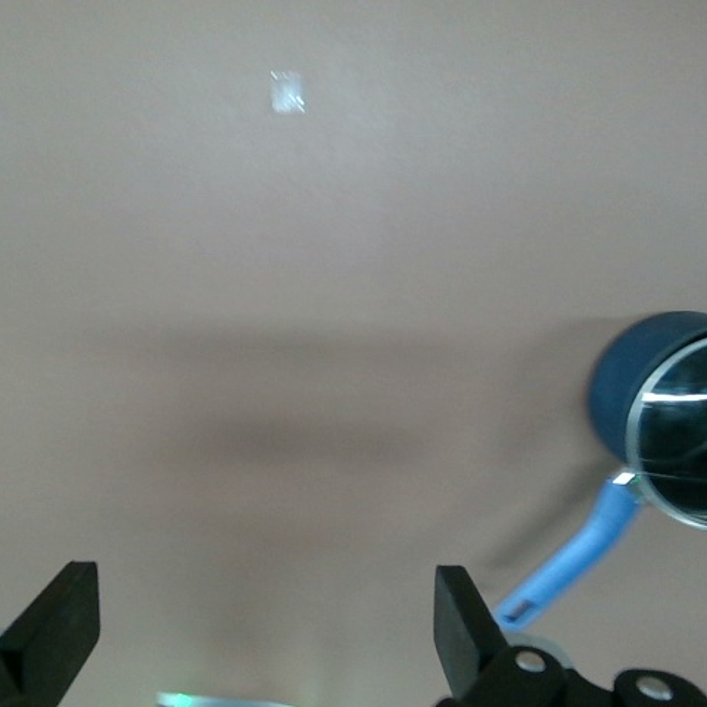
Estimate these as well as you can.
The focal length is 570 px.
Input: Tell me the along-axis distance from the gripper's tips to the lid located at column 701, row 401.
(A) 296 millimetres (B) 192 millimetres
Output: (A)
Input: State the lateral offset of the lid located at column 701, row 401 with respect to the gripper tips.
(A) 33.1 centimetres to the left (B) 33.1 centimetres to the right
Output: (B)
